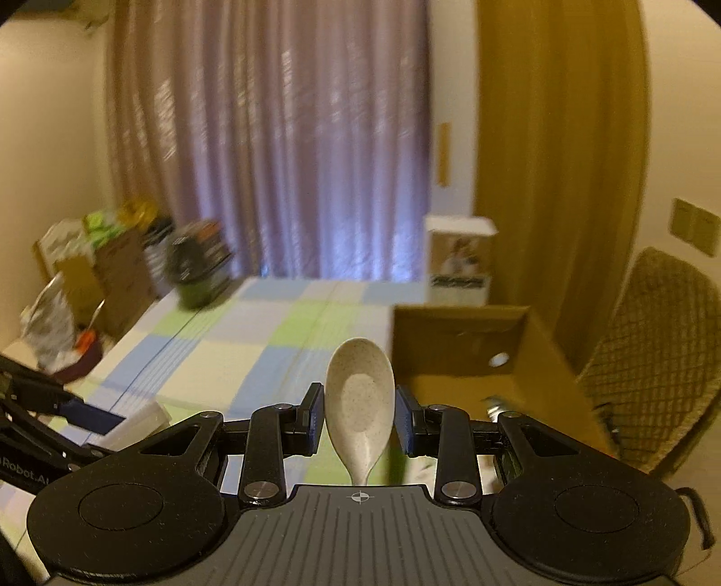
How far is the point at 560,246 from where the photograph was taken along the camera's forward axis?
0.742 m

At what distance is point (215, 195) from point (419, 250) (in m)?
1.081

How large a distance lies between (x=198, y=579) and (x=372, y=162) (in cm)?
161.0

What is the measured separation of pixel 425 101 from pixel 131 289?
155.7 centimetres

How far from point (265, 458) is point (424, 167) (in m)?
1.573

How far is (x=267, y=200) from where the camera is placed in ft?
5.168

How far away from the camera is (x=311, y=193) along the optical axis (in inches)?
62.35

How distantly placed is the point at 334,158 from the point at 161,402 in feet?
4.424

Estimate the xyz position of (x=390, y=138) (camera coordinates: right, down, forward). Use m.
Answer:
(0.145, -0.794, 1.392)

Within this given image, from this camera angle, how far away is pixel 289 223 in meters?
1.637

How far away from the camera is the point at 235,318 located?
2.293 feet

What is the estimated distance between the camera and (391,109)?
4.334 feet

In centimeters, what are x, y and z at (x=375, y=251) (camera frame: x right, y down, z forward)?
(8.4, -31.0, 169.9)

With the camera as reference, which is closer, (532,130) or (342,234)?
(532,130)

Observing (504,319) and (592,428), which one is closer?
(592,428)

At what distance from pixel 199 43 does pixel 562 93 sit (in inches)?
63.68

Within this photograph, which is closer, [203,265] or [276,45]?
[203,265]

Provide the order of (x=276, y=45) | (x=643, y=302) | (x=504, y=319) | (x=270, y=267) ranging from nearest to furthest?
(x=504, y=319), (x=643, y=302), (x=276, y=45), (x=270, y=267)

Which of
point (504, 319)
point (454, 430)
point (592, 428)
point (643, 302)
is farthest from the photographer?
point (643, 302)

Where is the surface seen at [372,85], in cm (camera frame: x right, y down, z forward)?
(6.2, -102.4, 127.6)

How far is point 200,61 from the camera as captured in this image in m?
1.187

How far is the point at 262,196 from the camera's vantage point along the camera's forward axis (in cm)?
155.3

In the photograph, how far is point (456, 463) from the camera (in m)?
0.070
